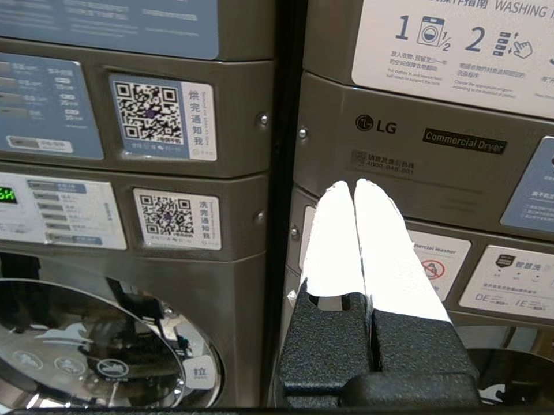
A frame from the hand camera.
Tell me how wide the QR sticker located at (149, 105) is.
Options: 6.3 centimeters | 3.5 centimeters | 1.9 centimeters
6.3 centimeters

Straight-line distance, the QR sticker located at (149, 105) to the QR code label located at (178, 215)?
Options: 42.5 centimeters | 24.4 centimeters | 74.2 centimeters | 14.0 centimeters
14.0 centimeters

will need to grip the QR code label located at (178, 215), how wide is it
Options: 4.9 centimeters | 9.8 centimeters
9.8 centimeters

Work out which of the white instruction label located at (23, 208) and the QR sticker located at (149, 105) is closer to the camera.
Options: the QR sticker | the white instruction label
the QR sticker

